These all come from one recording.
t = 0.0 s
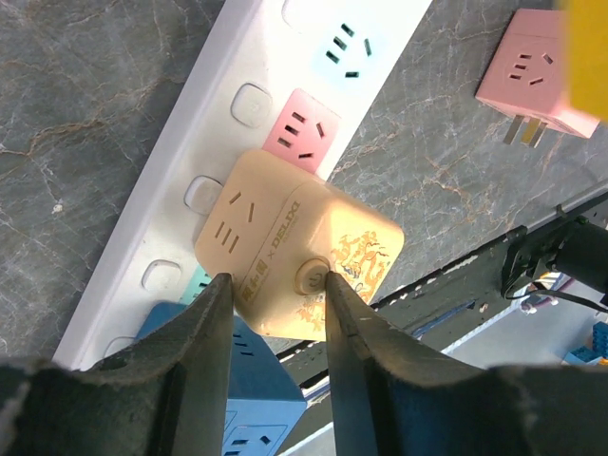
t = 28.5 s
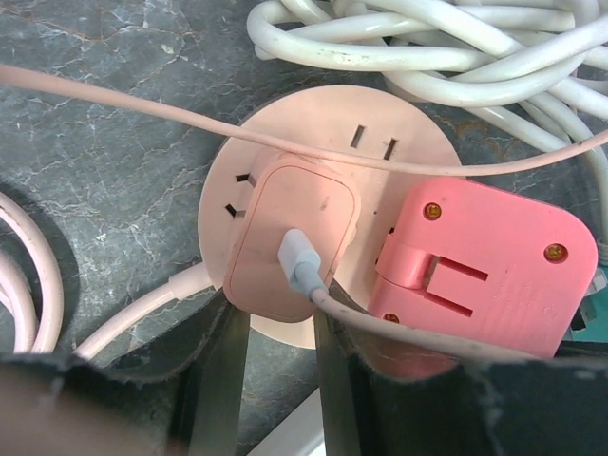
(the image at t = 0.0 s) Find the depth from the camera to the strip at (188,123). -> 156 millimeters
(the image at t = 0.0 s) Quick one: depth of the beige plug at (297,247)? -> 135 millimeters
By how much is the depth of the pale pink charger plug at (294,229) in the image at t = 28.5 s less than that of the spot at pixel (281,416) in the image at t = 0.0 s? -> 57 millimeters
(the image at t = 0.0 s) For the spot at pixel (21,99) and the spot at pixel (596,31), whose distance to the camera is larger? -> The spot at pixel (21,99)
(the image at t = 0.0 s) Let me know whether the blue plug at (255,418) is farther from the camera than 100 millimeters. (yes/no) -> Yes
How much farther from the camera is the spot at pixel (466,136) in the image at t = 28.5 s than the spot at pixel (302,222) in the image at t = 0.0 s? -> 60 millimeters
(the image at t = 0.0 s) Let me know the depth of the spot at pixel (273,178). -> 151 millimeters
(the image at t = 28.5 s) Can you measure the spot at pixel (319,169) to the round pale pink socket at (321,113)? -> 32 millimeters
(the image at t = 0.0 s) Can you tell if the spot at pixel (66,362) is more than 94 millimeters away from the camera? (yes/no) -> Yes
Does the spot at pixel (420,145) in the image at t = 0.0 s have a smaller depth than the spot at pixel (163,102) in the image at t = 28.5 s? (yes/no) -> No
